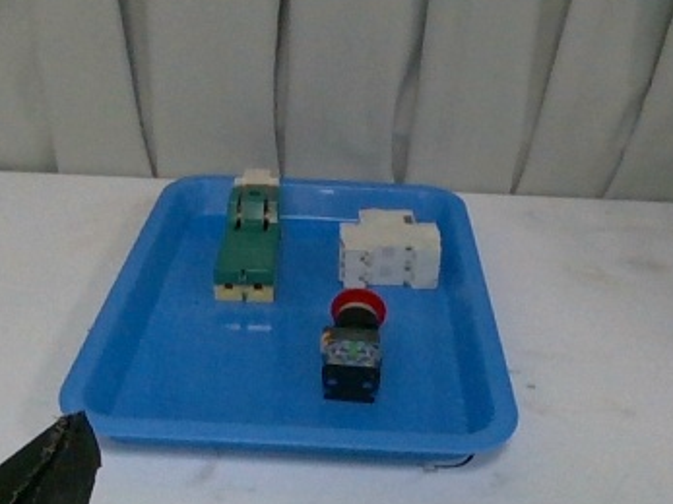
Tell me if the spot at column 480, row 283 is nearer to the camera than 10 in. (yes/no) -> No
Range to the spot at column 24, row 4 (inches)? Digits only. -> 25.7
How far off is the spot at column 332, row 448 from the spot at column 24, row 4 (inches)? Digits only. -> 18.6
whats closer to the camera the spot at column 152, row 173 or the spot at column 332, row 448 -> spot at column 332, row 448
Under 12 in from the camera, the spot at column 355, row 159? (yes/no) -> No
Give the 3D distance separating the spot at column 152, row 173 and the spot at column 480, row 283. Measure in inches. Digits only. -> 13.7
